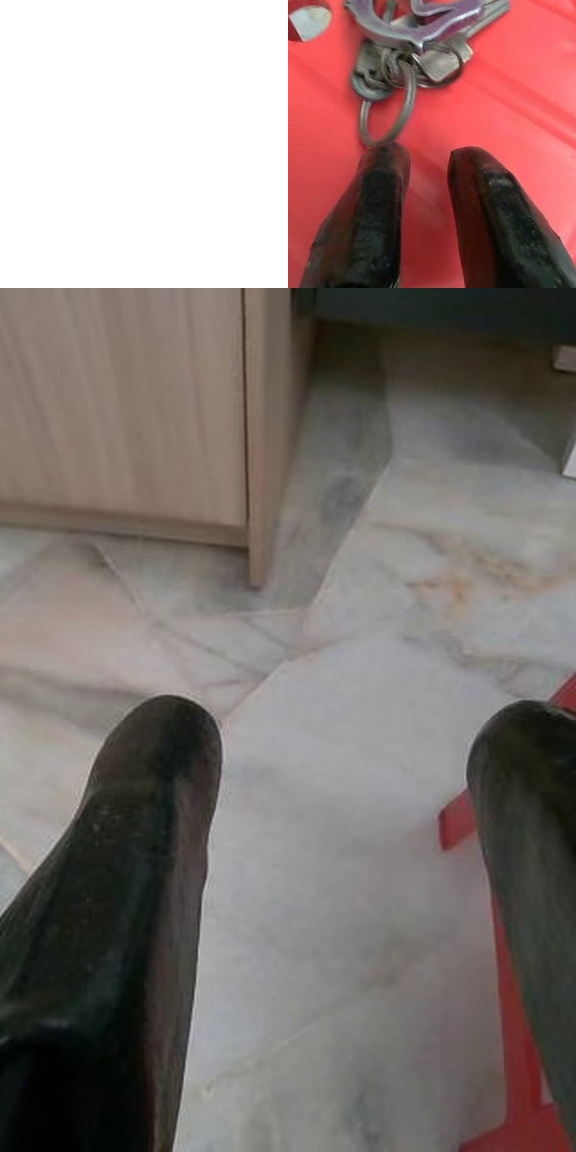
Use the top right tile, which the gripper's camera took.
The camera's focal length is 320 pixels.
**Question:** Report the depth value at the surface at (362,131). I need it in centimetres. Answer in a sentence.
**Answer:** The estimated depth of the surface at (362,131) from the camera is 11.7 centimetres.

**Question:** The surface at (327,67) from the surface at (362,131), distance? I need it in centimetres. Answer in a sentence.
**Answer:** The surface at (327,67) and the surface at (362,131) sit about 3.6 centimetres from each other.

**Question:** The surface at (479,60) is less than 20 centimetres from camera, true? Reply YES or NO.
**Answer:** YES.

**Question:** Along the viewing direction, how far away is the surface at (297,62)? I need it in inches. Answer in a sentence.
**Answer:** The surface at (297,62) has a depth from the camera of 5.2 inches.

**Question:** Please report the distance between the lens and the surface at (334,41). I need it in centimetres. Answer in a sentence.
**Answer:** The surface at (334,41) lies at roughly 13.6 centimetres from the camera.

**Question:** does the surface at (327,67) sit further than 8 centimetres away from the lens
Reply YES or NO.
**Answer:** YES.

